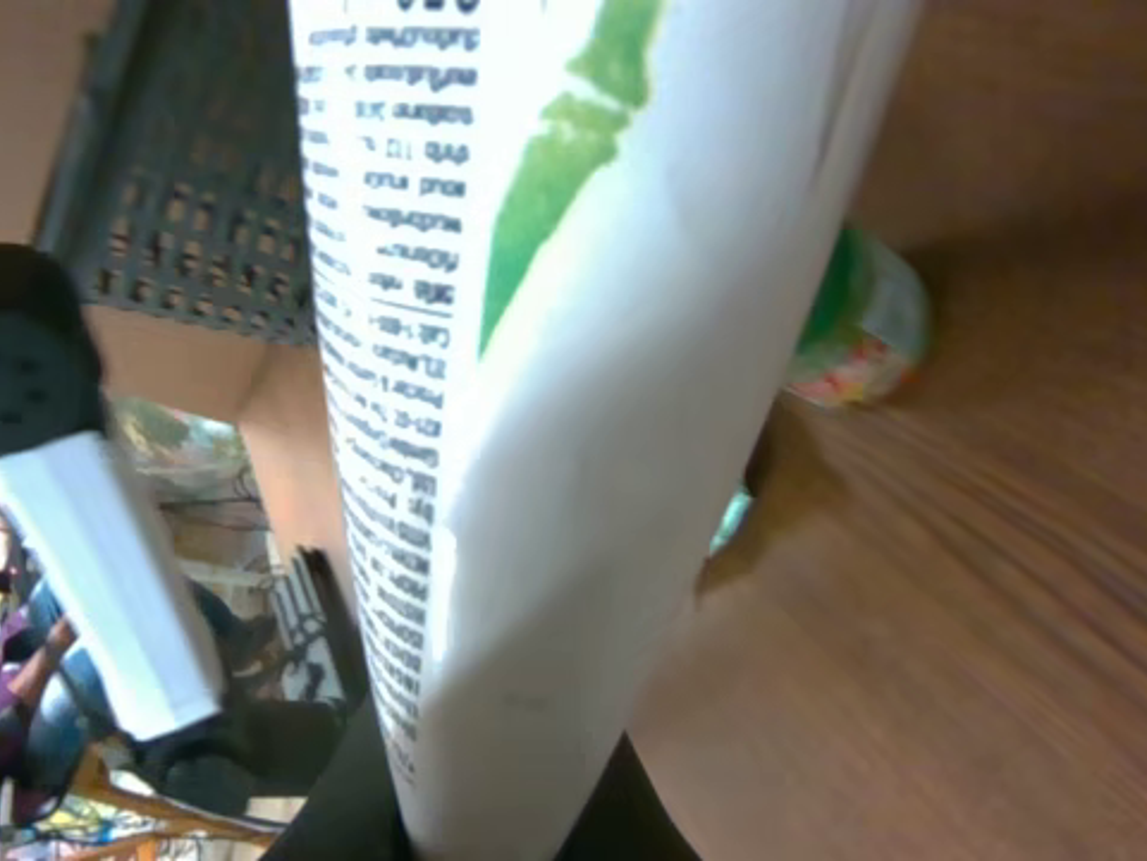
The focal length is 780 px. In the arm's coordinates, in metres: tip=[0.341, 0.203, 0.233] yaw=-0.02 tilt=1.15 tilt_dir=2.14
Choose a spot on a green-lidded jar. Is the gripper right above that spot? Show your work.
Green-lidded jar: pixel (866, 336)
Going straight down, the gripper lands at: (1108, 756)
Offset right in the picture ≈ -0.023 m
Offset up in the picture ≈ 0.142 m
Picture right, in the arm's axes = (cos(yaw), sin(yaw)) = (cos(-0.02), sin(-0.02)) = (1.000, -0.020)
Picture up, in the arm's axes = (-sin(yaw), cos(yaw)) = (0.020, 1.000)
Move = offset right · picture right + offset up · picture up = -0.023 · (1.000, -0.020) + 0.142 · (0.020, 1.000) = (-0.020, 0.142) m
New position = tip + move = (0.341, 0.203) + (-0.020, 0.142) = (0.321, 0.345) m
Length of the move = √((-0.020)² + 0.142²) = 0.143 m
Lined up (within 0.02 m)? 0.143 ≥ 0.02, so no
